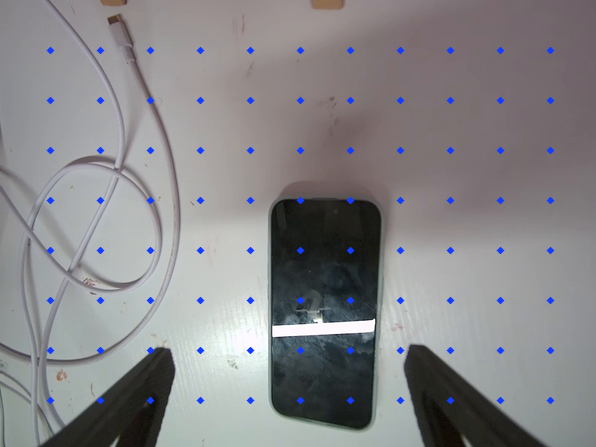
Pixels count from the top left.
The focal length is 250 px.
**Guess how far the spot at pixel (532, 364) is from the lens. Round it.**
16 centimetres

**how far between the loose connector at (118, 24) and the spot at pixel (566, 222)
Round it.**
32 centimetres

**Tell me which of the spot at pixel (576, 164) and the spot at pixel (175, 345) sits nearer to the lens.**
the spot at pixel (576, 164)

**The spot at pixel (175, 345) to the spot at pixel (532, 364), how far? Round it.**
25 centimetres

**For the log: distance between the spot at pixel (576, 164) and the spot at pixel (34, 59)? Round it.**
39 centimetres

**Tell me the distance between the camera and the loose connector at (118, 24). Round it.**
18 centimetres

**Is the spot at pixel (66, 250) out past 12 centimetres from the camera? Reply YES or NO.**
YES

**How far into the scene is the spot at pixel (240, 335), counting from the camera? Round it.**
19 centimetres

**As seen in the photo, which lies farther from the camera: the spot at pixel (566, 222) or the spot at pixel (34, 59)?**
the spot at pixel (34, 59)

